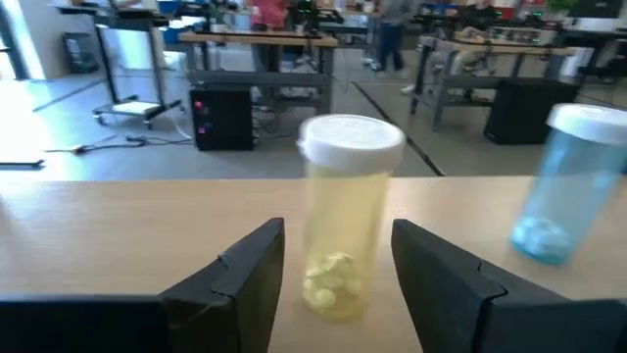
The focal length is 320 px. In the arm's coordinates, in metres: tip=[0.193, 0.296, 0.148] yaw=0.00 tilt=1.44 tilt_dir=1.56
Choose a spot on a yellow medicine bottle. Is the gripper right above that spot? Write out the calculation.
Yellow medicine bottle: pixel (351, 145)
Going straight down, the gripper lands at: (338, 287)
Offset right in the picture ~ -0.002 m
Offset up in the picture ~ -0.007 m (measured in the arm's xy plane; from this camera angle, the point appears above the landing spot)
Picture right, in the arm's axes = (cos(yaw), sin(yaw)) = (cos(0.00), sin(0.00)) = (1.000, 0.000)
Picture up, in the arm's axes = (-sin(yaw), cos(yaw)) = (0.000, 1.000)
Move = offset right * picture right + offset up * picture up = -0.002 * (1.000, 0.000) + (-0.007) * (0.000, 1.000) = (-0.002, -0.007) m
New position = tip + move = (0.193, 0.296) + (-0.002, -0.007) = (0.191, 0.289) m
Distance to move = sqrt((-0.002)**2 + (-0.007)**2) = 0.007 m
Lined up (within 0.02 m)? 0.007 < 0.02, so yes
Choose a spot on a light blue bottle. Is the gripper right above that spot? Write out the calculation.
Light blue bottle: pixel (584, 162)
Going straight down, the gripper lands at: (338, 287)
Offset right in the picture ~ 0.084 m
Offset up in the picture ~ 0.014 m
Picture right, in the arm's axes = (cos(yaw), sin(yaw)) = (cos(0.00), sin(0.00)) = (1.000, 0.000)
Picture up, in the arm's axes = (-sin(yaw), cos(yaw)) = (0.000, 1.000)
Move = offset right * picture right + offset up * picture up = 0.084 * (1.000, 0.000) + 0.014 * (0.000, 1.000) = (0.084, 0.014) m
New position = tip + move = (0.193, 0.296) + (0.084, 0.014) = (0.277, 0.310) m
Distance to move = sqrt(0.084**2 + 0.014**2) = 0.085 m
Lined up (within 0.02 m)? 0.085 >= 0.02, so no
